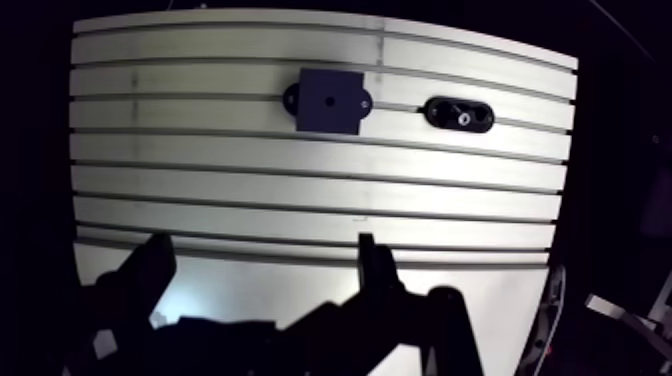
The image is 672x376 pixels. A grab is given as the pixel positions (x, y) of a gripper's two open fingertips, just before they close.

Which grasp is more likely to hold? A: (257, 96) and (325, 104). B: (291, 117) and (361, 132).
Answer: B

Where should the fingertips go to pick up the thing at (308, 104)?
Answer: [[293, 99], [366, 103]]

